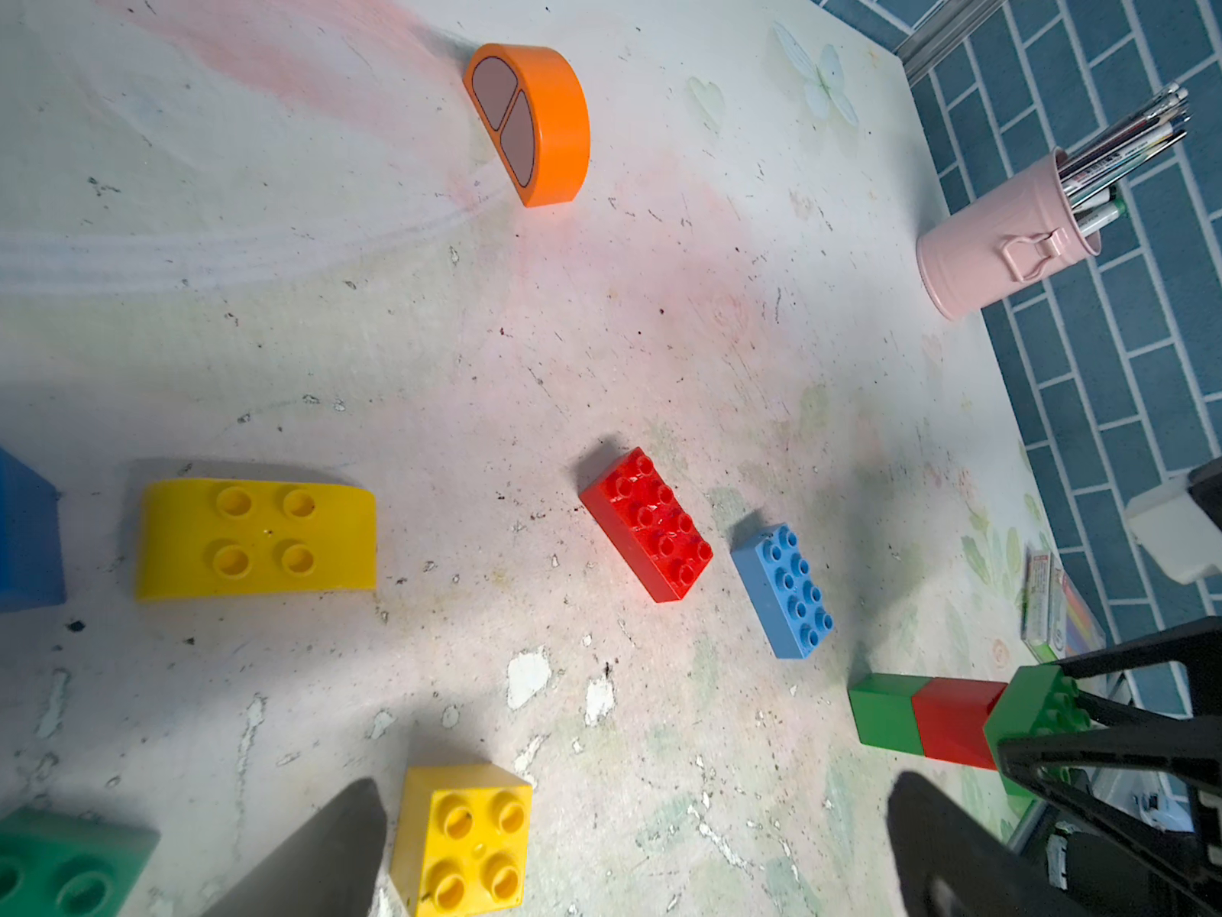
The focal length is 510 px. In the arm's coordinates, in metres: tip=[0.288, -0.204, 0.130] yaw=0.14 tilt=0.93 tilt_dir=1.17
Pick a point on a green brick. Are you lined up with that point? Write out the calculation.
Green brick: pixel (38, 866)
Where the gripper would land if it went straight down: (449, 720)
Error right in the picture ≈ -0.096 m
Error up in the picture ≈ -0.022 m
Picture right, in the arm's axes = (cos(yaw), sin(yaw)) = (cos(0.14), sin(0.14)) = (0.990, 0.140)
Picture up, in the arm's axes = (-sin(yaw), cos(yaw)) = (-0.140, 0.990)
Move = error right × picture right + error up × picture up = -0.096 × (0.990, 0.140) + (-0.022) × (-0.140, 0.990) = (-0.092, -0.035) m
Target = tip + move = (0.288, -0.204) + (-0.092, -0.035) = (0.196, -0.239) m
Distance to move = √((-0.092)² + (-0.035)²) = 0.098 m
Lined up (within 0.02 m)? 0.098 ≥ 0.02, so no
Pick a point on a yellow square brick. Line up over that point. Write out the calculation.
Yellow square brick: pixel (462, 837)
Where the gripper would land if it went straight down: (449, 720)
Error right in the picture ≈ -0.005 m (measured parallel to the ground, though from here the point appears right of the landing spot)
Error up in the picture ≈ -0.026 m
Picture right, in the arm's axes = (cos(yaw), sin(yaw)) = (cos(0.14), sin(0.14)) = (0.990, 0.140)
Picture up, in the arm's axes = (-sin(yaw), cos(yaw)) = (-0.140, 0.990)
Move = error right × picture right + error up × picture up = -0.005 × (0.990, 0.140) + (-0.026) × (-0.140, 0.990) = (-0.001, -0.026) m
Target = tip + move = (0.288, -0.204) + (-0.001, -0.026) = (0.287, -0.230) m
Distance to move = √((-0.001)² + (-0.026)²) = 0.026 m
Lined up before the move (within 0.02 m)? 0.026 ≥ 0.02, so no
